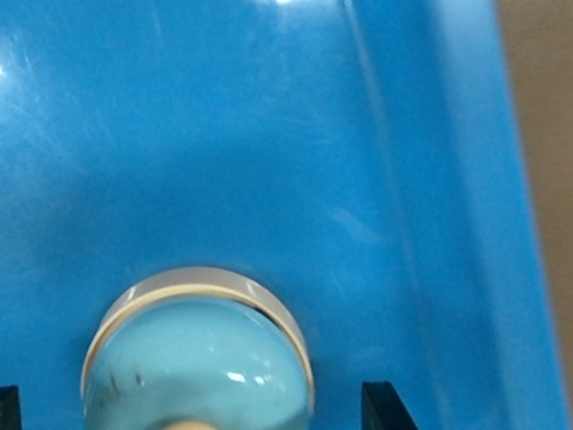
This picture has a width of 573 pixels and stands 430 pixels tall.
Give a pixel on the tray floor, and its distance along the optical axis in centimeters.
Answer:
(47, 167), 15.4 centimeters

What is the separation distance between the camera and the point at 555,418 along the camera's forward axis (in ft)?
0.501

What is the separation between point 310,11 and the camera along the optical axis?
0.150 meters

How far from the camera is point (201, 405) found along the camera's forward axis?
5.40 inches

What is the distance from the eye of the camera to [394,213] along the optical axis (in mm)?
164

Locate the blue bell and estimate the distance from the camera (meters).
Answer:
(196, 396), 0.137 meters

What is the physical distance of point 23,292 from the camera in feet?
0.535

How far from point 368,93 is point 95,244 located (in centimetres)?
8.7

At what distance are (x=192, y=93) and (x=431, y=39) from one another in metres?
0.062

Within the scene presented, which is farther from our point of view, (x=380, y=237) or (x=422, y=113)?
(x=380, y=237)

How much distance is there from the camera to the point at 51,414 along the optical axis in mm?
173

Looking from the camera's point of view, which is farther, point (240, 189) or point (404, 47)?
point (240, 189)

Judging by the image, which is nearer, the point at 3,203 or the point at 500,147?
the point at 500,147

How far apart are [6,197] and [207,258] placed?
59 mm

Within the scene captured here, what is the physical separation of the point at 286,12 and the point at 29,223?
0.302 feet

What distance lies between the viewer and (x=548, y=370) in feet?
0.491

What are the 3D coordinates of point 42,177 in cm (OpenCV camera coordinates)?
(-6.8, -1.0, 15.5)

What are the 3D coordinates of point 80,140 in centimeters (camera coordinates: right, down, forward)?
(-5.7, -2.0, 15.3)

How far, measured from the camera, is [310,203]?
0.163 metres
